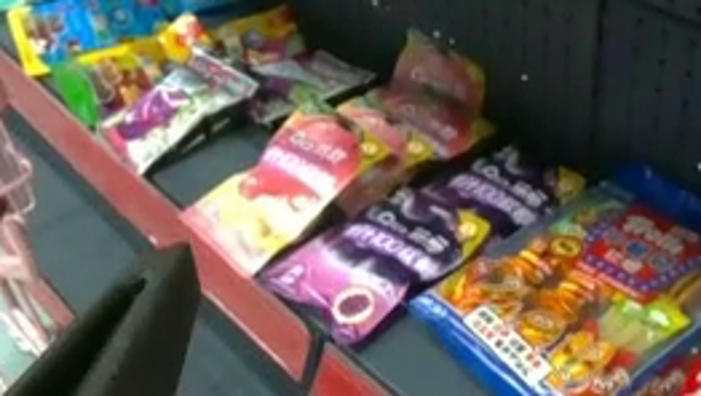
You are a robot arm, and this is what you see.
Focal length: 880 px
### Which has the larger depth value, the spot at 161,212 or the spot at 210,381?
The spot at 210,381.

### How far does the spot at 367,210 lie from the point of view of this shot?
Roughly 742 mm.

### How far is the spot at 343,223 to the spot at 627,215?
Roughly 230 mm.

